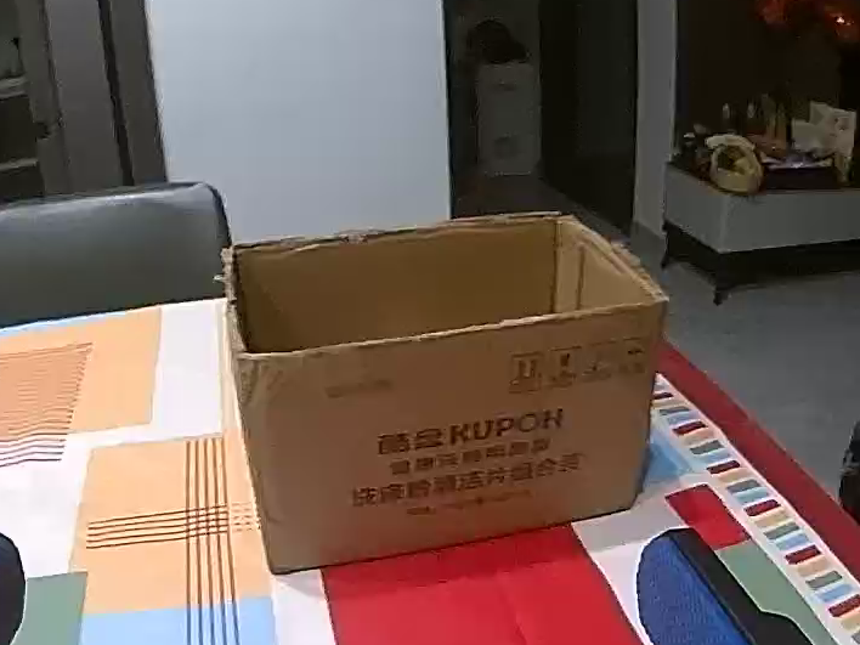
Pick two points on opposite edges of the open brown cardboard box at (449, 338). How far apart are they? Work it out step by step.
Physical size: about 20.7 cm
Edge pixels: (435, 223), (475, 539)
Apparent size = sqrt((475 - 435)^2 + (539 - 223)^2) = 319 px
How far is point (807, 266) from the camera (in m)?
2.452
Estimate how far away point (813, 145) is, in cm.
228.9
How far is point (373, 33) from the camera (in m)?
1.433
